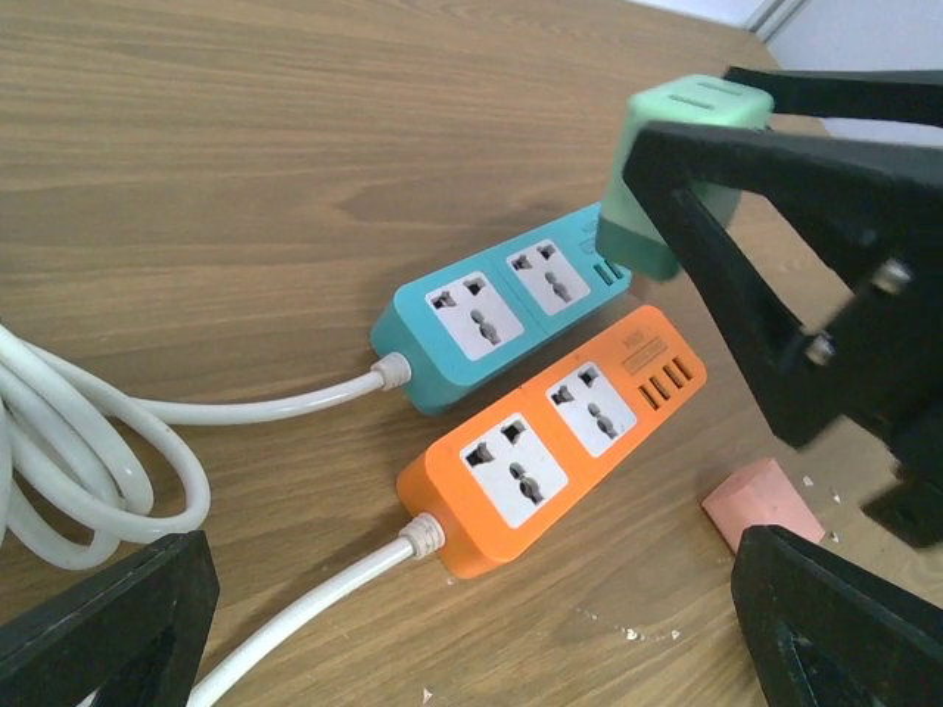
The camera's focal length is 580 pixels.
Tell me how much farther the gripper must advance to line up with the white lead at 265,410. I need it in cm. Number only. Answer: 10.6
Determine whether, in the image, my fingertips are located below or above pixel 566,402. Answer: below
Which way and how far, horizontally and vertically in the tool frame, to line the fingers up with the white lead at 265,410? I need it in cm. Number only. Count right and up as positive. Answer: [-7.3, -3.3]
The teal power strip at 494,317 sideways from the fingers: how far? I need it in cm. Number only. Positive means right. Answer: +1.0
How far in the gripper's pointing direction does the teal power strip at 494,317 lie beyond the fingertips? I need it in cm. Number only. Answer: 15.5
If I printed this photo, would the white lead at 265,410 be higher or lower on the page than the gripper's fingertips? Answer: higher
